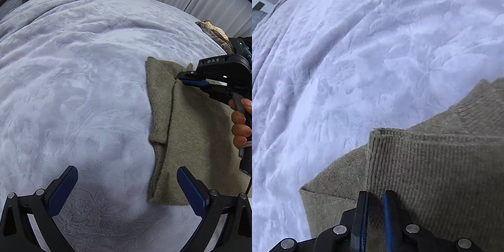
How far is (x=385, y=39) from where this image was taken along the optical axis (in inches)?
6.17

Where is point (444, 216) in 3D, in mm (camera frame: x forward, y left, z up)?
(86, -41, -52)

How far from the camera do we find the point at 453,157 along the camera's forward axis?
0.094 metres

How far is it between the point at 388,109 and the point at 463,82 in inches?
2.36

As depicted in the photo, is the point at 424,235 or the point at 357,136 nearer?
the point at 424,235

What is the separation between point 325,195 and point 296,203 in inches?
2.74

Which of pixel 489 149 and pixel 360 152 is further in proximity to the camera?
pixel 360 152

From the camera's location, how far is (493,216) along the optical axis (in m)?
0.071

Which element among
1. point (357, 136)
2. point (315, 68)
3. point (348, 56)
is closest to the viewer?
point (357, 136)

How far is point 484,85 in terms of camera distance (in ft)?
0.314

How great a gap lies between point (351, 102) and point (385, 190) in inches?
3.48

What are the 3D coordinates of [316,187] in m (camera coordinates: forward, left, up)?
(0.146, 0.058, -0.057)

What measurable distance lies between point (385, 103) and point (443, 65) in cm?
5.6

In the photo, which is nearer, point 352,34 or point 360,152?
point 360,152

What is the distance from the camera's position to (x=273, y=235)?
20.0cm

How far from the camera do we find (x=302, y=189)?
0.156m

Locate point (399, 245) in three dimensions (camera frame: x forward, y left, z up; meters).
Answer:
(0.061, -0.010, -0.051)

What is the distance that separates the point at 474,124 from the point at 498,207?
5.1cm

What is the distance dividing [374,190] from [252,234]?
1.258 feet

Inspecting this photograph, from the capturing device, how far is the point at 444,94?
112 mm

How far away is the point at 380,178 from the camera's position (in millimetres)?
112

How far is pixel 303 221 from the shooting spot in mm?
163

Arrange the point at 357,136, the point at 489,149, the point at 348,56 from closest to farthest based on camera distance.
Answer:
the point at 489,149
the point at 357,136
the point at 348,56
